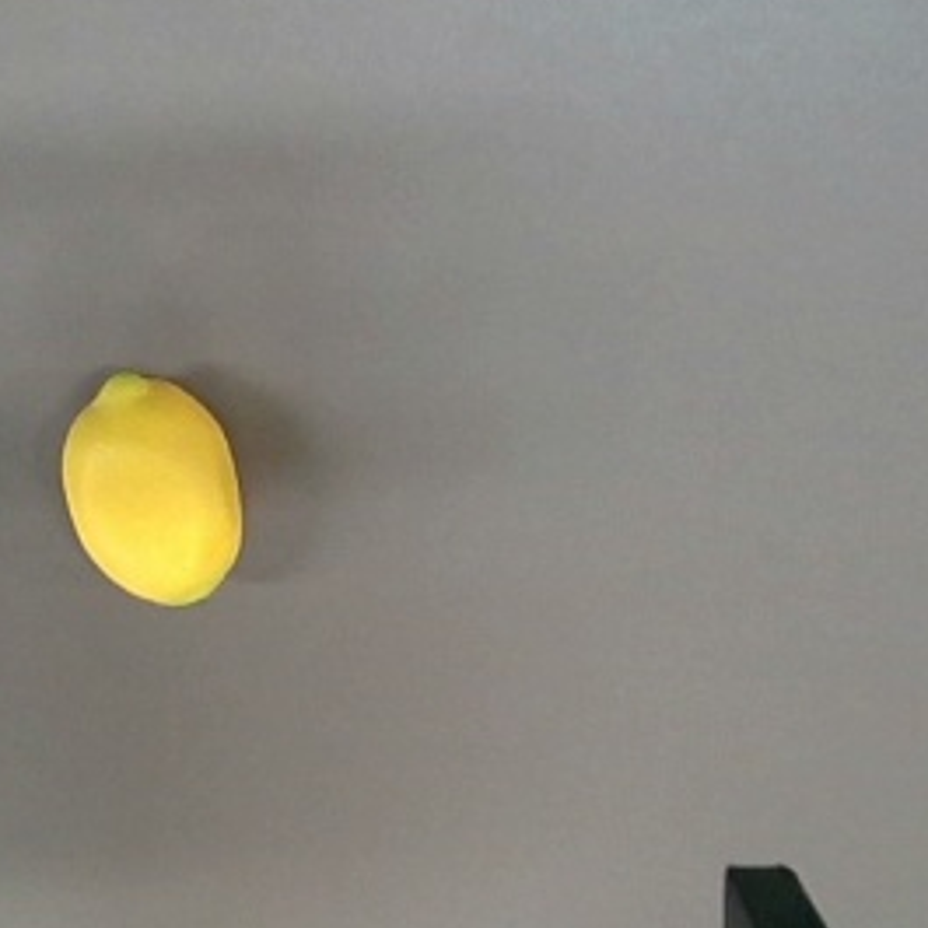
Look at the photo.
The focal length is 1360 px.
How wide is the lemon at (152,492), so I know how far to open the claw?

about 6.3 centimetres

